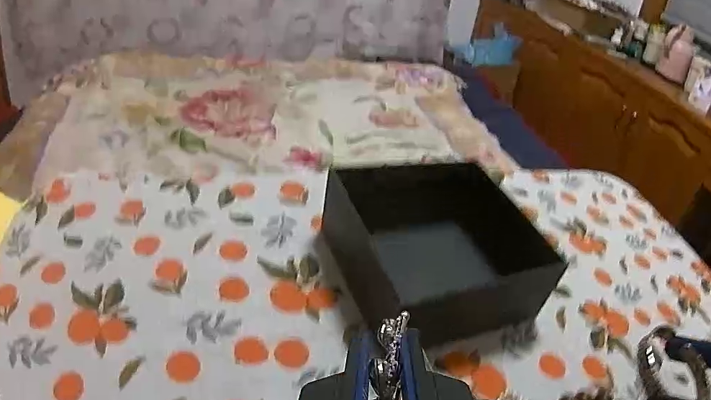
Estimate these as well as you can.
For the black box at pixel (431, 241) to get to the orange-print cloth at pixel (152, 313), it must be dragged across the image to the left.
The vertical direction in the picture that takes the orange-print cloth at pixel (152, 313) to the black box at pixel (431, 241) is up.
